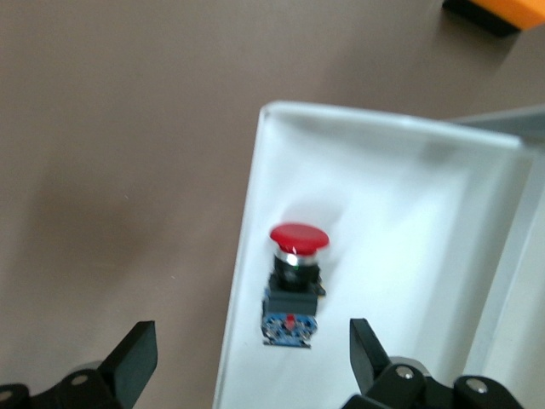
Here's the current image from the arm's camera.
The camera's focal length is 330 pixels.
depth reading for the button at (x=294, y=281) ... 8.1 inches.
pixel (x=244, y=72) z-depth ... 13.6 inches.
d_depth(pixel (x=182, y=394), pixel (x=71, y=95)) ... 3.1 inches.
